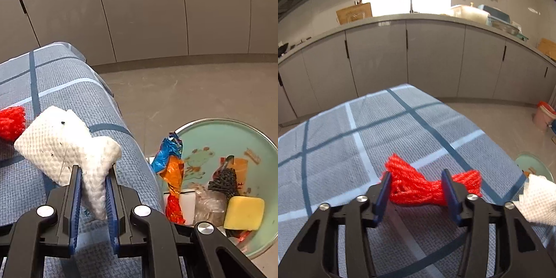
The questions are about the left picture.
> From this vantage point, how far off is the surface at (250, 2)?
Depth: 849mm.
> The surface at (237, 140) — depth?
About 338mm.
> How much distance separates the camera from the surface at (168, 180)?
It's 283mm away.
> Check which of the surface at (124, 130) and the surface at (185, 166) is farther from the camera.
Probably the surface at (185, 166).
> Find the depth of the surface at (9, 8).
Approximately 825mm.
> Estimate depth: the surface at (251, 18).
Approximately 918mm.
